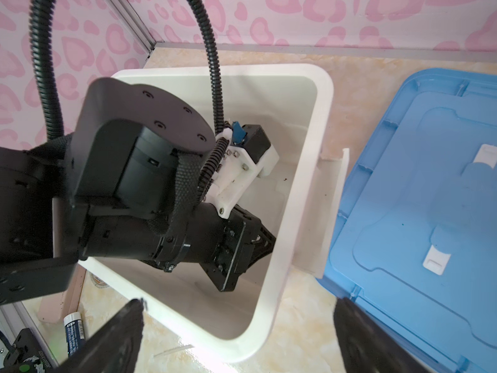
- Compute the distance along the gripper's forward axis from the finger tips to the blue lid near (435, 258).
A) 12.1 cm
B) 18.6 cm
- A
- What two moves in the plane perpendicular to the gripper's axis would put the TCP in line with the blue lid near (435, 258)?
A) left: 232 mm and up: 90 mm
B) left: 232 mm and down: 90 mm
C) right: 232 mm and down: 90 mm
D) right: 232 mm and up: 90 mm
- C
